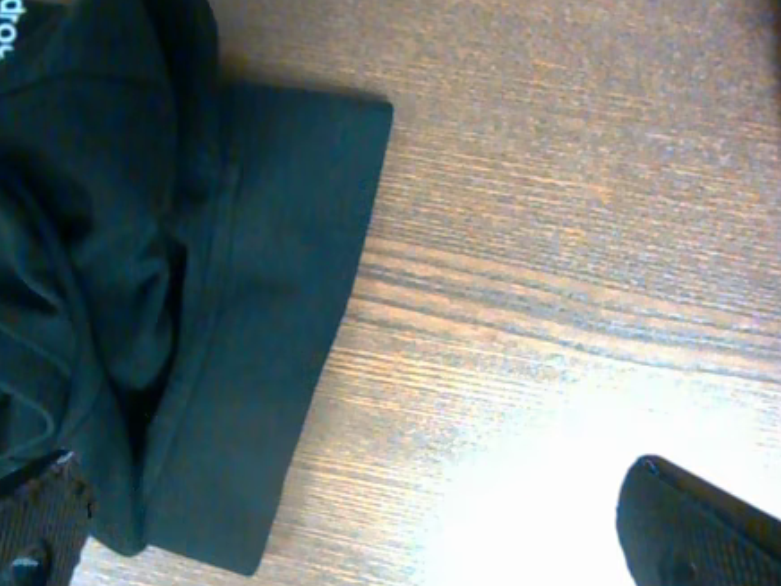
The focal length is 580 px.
sideways offset of the little white logo near (13, 11) from fingertips	0.145 m left
